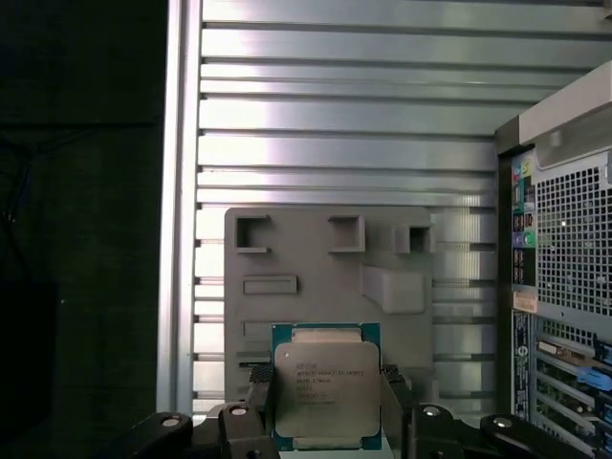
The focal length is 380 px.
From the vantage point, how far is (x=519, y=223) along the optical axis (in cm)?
38.1

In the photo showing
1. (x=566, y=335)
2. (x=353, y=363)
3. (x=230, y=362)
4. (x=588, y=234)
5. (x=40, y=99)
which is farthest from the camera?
(x=40, y=99)

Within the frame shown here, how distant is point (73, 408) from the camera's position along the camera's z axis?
121.0cm

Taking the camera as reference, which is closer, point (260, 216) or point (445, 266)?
point (260, 216)

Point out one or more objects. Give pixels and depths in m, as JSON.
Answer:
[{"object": "grey plastic fixture", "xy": [316, 249], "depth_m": 0.400}, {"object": "cpu", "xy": [325, 383], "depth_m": 0.152}]

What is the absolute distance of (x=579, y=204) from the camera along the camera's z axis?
301 mm

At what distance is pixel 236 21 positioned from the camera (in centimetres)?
41.7

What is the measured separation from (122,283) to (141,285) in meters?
0.060

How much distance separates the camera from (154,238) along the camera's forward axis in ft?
4.078

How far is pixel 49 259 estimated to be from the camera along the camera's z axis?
1236 millimetres

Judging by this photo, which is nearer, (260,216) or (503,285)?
(260,216)

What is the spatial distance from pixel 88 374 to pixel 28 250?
0.454 meters

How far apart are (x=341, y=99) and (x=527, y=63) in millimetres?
214

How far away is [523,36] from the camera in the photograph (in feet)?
1.385

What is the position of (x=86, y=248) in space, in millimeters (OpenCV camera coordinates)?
(-716, 48, 1239)

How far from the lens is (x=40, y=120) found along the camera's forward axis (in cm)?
124.5

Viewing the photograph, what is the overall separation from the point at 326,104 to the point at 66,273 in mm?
1180

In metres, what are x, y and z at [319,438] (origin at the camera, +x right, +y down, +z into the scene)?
(0.006, 0.082, 0.151)
